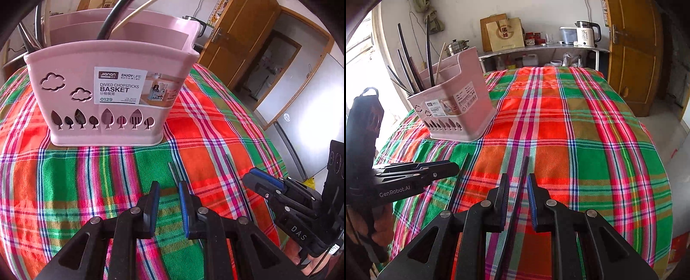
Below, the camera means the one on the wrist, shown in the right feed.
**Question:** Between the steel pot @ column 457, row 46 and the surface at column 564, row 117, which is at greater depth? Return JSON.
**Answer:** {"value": "steel pot @ column 457, row 46"}

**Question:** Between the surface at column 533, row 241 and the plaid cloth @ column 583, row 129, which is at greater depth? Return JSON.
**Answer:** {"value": "plaid cloth @ column 583, row 129"}

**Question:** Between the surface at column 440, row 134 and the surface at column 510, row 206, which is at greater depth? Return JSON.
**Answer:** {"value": "surface at column 440, row 134"}

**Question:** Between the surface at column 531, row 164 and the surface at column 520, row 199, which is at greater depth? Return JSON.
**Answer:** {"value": "surface at column 531, row 164"}

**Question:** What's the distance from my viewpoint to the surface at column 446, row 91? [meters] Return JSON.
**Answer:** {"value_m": 0.148}

